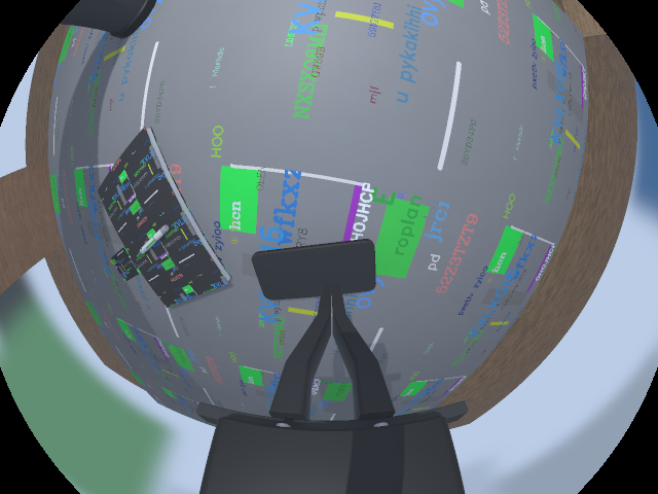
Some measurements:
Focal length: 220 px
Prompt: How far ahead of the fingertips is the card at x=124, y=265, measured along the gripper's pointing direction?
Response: approximately 106 mm

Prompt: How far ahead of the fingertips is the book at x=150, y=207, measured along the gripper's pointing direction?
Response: approximately 95 mm

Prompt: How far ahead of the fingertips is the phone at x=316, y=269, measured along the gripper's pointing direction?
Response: approximately 97 mm

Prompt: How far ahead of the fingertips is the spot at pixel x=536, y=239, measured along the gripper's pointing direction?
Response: approximately 104 mm

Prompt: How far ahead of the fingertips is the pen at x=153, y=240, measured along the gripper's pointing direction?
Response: approximately 86 mm

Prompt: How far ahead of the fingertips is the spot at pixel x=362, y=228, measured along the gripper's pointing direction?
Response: approximately 106 mm

